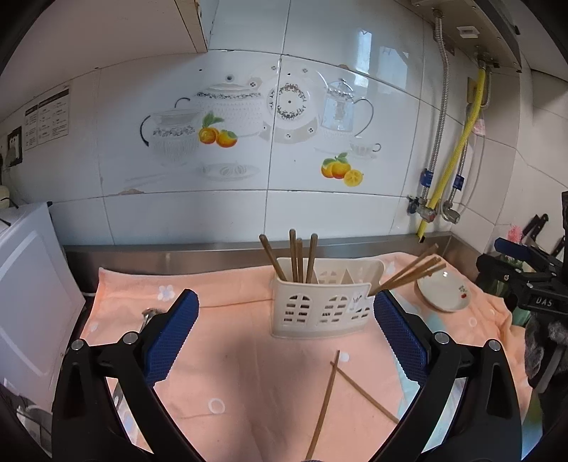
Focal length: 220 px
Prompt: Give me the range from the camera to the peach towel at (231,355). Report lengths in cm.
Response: About 31.8 cm.

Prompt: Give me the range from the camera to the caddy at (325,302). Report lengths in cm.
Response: About 32.5 cm.

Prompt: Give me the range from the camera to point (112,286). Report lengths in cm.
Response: About 34.7 cm.

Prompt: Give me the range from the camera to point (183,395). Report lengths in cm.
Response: About 23.1 cm.

